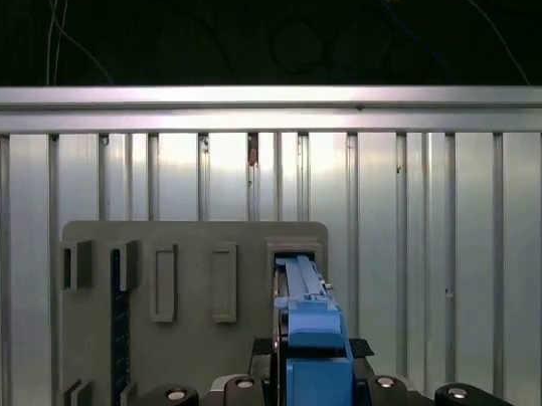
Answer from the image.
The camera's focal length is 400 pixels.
The z-distance from the camera to the spot at <234, 58> is 1156 mm.
Along the camera's viewing axis, the spot at <525, 247> is 316 mm out.
The distance between the camera and the spot at <127, 28> comes out to 1163 mm.
The depth of the spot at <342, 149> is 319 mm.
From the viewpoint of this photo, the spot at <189, 140> is 321 mm away.
Along the camera's viewing axis, the spot at <461, 241> is 317 mm out.
The segment joining the spot at <342, 149> and the spot at <461, 241> has a length of 122 mm.
